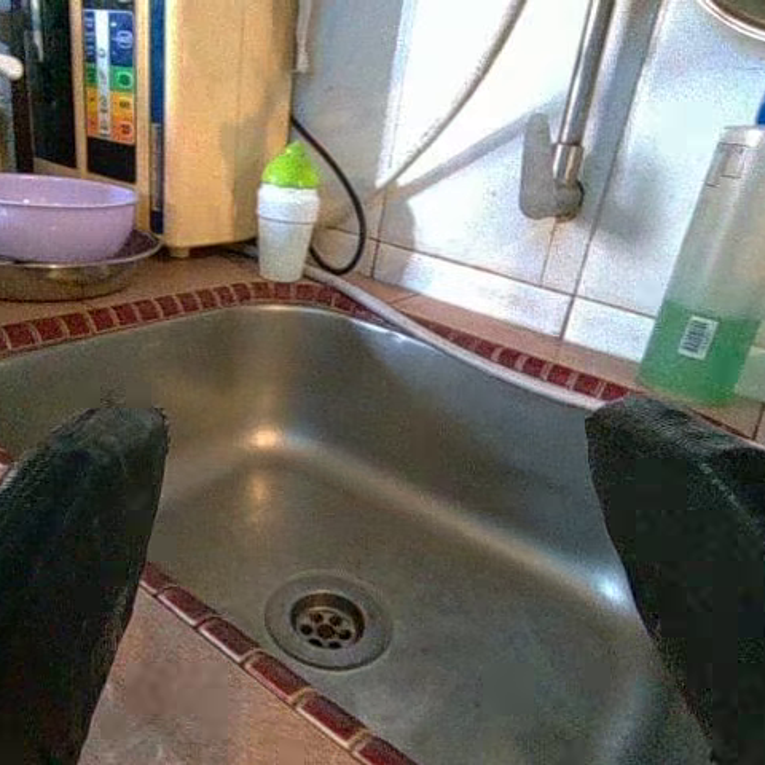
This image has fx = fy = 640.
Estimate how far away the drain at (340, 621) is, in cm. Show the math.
Physical size ≈ 8.1 cm
Edge pixels: (266, 621), (388, 621)
Size in the image = 388 − 266 = 122 px
Distance from the camera = focal length × physical size ÷ size in the image = 640 × 8.1 ÷ 122 = 42.5 cm
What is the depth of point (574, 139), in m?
0.454
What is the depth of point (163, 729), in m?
0.158
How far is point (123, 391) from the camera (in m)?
0.463
